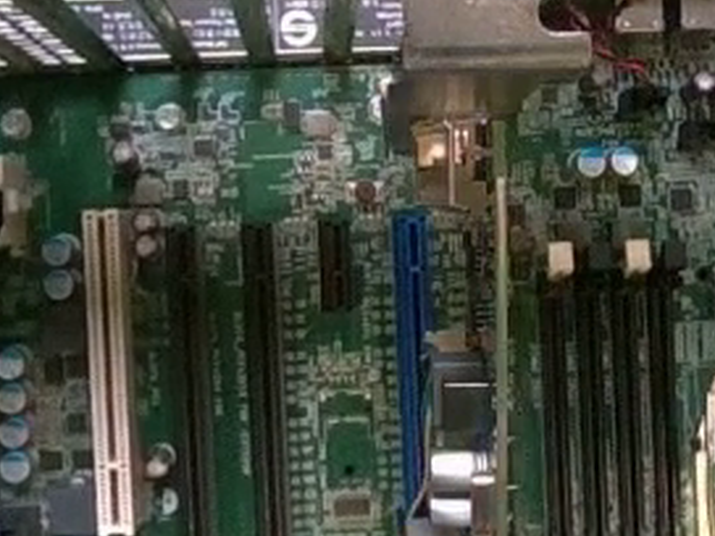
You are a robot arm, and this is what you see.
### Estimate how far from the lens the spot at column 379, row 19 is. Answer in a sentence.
The camera is 9.5 inches from the spot at column 379, row 19.

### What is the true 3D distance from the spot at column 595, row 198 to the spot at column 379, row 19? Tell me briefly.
About 3.4 inches, straight-line.

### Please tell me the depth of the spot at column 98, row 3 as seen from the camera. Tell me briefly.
Close to 8.3 inches.

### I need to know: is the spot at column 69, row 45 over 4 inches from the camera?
Yes.

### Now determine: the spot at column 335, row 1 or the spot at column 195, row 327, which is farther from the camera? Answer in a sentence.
The spot at column 195, row 327, it's more distant.

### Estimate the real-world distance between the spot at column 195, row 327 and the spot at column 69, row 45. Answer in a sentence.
I'd say 3.2 inches.

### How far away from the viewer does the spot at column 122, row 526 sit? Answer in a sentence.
The depth is 10.6 inches.

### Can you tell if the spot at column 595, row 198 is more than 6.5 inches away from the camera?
Yes.

